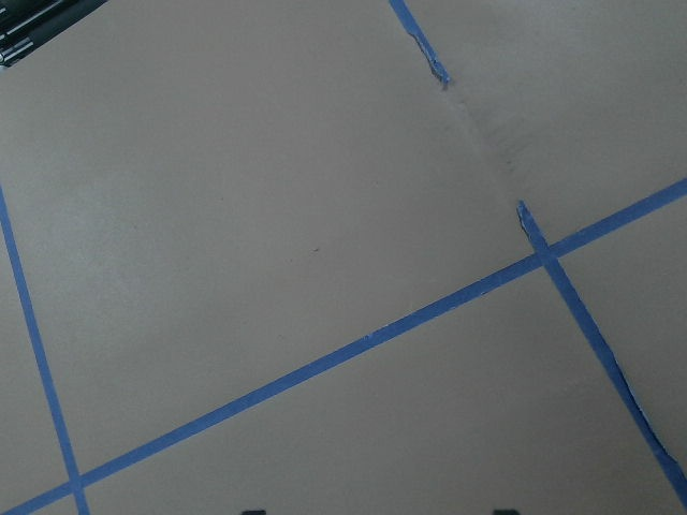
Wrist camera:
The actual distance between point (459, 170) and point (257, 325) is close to 7.5in.
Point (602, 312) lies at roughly 12.8in from the camera.
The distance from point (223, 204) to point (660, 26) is 13.6in.
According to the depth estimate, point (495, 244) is 13.8in from the camera.
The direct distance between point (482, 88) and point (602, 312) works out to 7.1in.
